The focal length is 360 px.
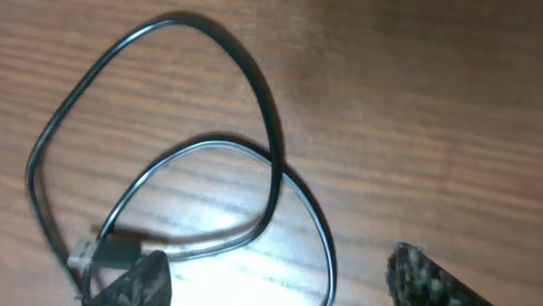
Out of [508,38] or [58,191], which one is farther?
[58,191]

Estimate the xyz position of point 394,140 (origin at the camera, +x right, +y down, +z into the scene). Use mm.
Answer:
(58, -6, 170)

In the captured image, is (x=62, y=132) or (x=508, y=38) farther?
(x=62, y=132)

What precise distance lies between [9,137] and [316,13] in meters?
0.170

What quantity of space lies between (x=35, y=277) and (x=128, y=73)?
0.130m

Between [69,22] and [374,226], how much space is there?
0.588 feet

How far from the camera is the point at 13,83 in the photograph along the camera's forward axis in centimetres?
18.4

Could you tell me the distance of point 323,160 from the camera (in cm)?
17.5

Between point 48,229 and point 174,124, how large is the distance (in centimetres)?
9.4

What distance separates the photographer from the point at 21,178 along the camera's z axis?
19.3cm

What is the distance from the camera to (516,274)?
6.88 inches

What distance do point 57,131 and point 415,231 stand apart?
0.188m

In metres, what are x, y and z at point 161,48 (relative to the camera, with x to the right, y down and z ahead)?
(-0.053, -0.050, 0.173)

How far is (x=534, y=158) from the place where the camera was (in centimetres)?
16.5

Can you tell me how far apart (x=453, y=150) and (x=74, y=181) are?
19.1cm

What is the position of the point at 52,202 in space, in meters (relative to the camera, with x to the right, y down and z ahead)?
(-0.118, 0.027, 0.194)

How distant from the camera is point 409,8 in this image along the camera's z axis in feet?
0.522

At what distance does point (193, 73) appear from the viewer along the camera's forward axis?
0.174 meters

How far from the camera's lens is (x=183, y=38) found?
0.562ft

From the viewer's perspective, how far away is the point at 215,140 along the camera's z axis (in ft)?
0.584

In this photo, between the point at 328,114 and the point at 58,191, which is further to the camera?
the point at 58,191
